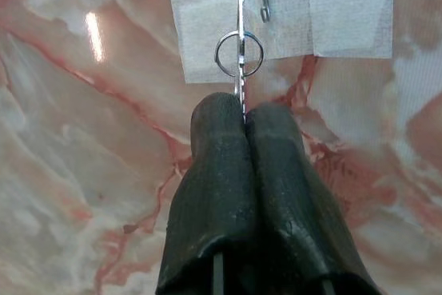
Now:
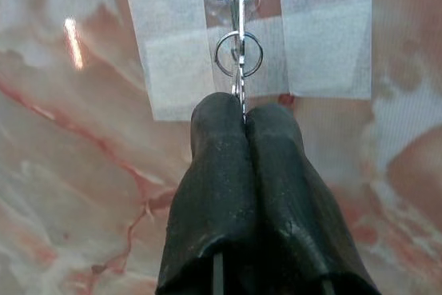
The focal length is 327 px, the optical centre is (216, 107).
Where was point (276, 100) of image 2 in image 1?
[300, 61]
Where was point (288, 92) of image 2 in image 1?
[312, 53]
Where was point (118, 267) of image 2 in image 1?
[148, 227]
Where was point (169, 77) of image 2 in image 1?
[201, 40]
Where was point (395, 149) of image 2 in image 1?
[415, 107]
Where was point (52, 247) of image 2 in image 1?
[88, 207]
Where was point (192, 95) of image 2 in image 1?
[221, 57]
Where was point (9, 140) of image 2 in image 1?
[52, 104]
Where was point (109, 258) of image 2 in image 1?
[140, 218]
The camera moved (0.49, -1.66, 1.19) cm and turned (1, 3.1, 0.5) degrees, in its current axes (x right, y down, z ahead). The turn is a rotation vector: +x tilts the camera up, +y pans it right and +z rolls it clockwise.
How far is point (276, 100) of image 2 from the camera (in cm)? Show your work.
In image 1: (300, 61)
Lens distortion: small
Corrected for the turn = (300, 61) rotated by (-1, -3.1, -0.5) degrees = (281, 67)
Disparity in y = 67 - 100 = -33 px
Pixels from centre = 67 - 107 = -40 px
Depth = (focal length * move down - pixels from centre * move ahead) / disparity = (327 * (-1.66) - (-40) * 1.19) / (-33) = (-542.82 - (-47.6)) / (-33) = -495.22 / (-33) = 15.0 cm
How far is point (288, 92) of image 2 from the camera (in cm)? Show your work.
In image 1: (312, 53)
Lens distortion: small
Corrected for the turn = (312, 53) rotated by (-1, -3.1, -0.5) degrees = (292, 59)
Disparity in y = 59 - 92 = -33 px
Pixels from centre = 59 - 107 = -48 px
Depth = (focal length * move down - pixels from centre * move ahead) / disparity = (327 * (-1.66) - (-48) * 1.19) / (-33) = (-542.82 - (-57.12)) / (-33) = -485.7 / (-33) = 14.7 cm
